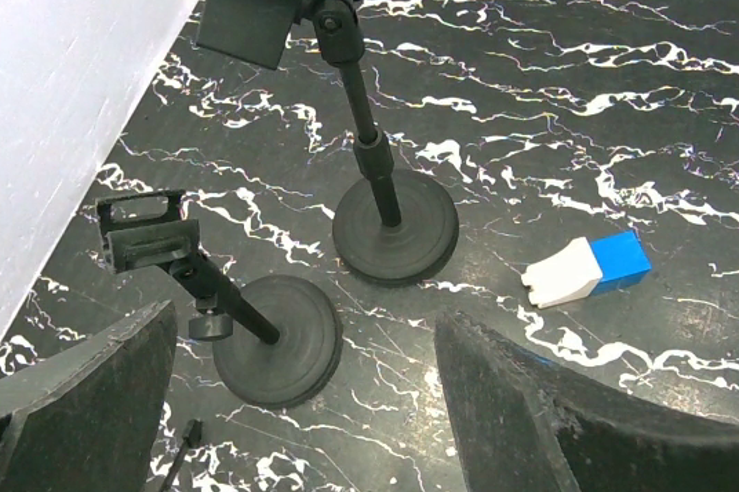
from the fingertips, is the joint @ (374, 156) under 10 cm away
No
